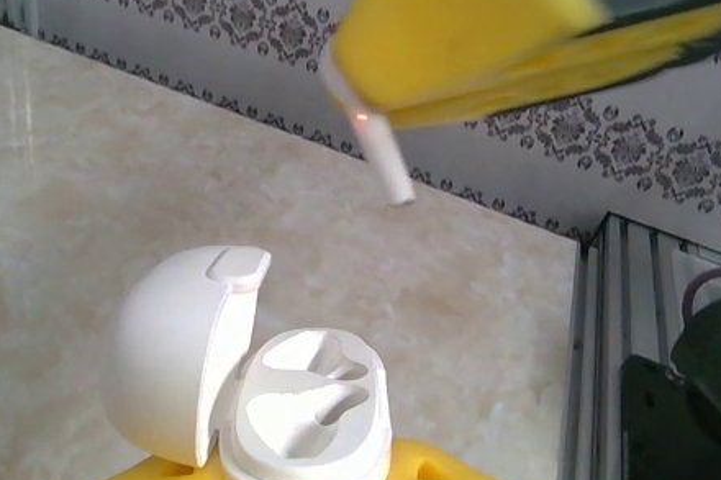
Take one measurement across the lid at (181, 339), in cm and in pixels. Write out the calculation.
Physical size ≈ 2.8 cm
Opposite edges: (145, 449), (213, 246)
Apparent size = √((213 - 145)² + (449 - 246)²) = 214 px
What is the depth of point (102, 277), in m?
0.456
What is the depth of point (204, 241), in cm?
50.7
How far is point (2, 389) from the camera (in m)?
0.372
